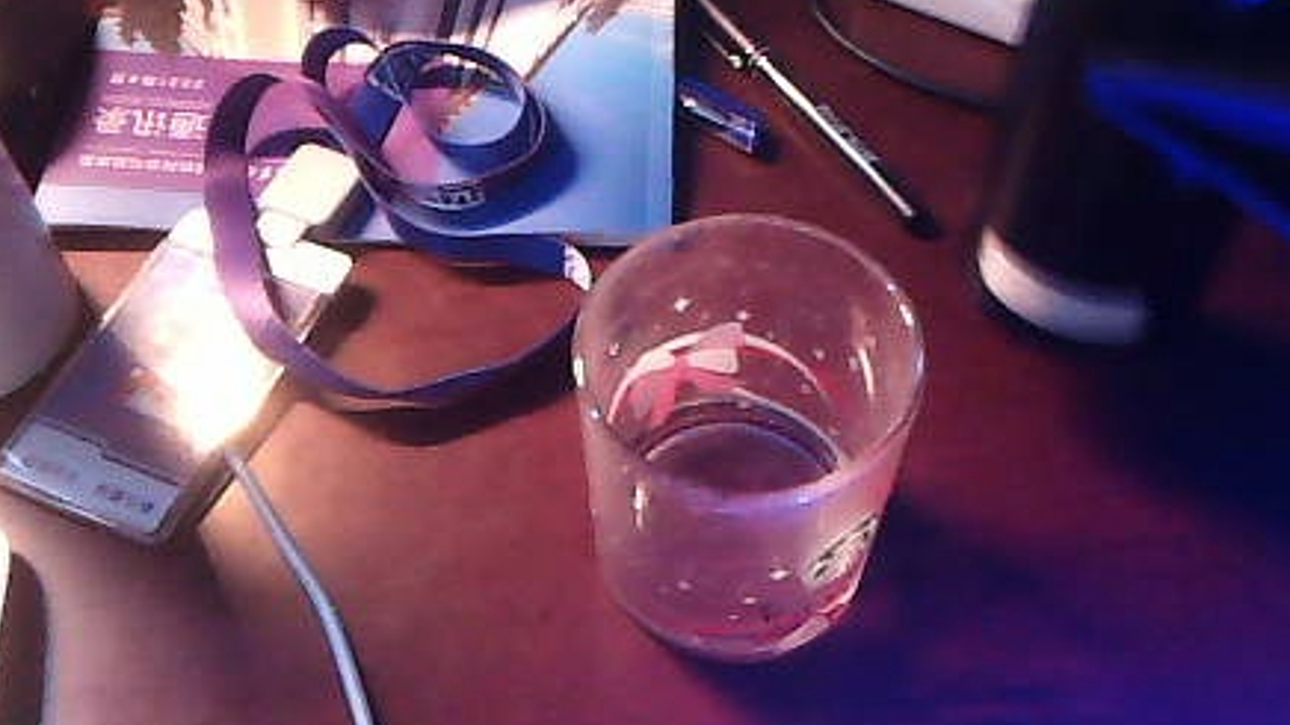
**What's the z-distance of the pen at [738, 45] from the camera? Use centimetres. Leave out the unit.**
48.1

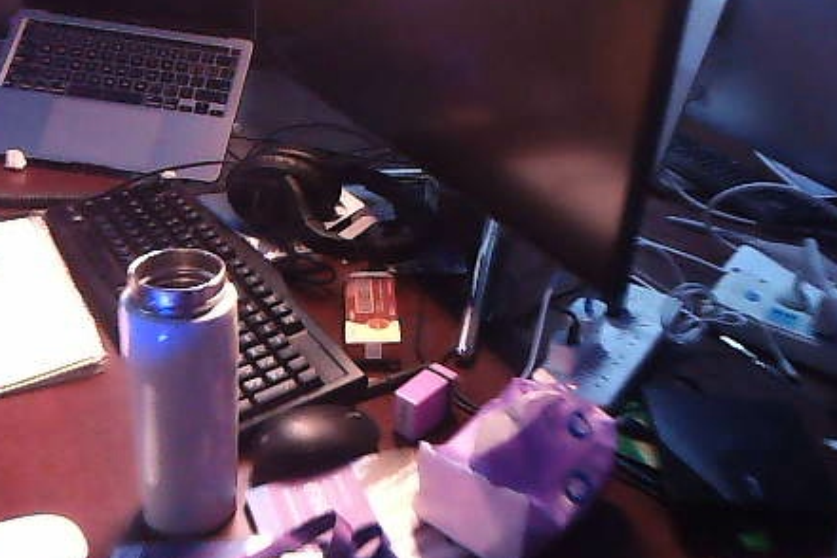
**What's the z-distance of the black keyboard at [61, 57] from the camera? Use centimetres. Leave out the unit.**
110.2

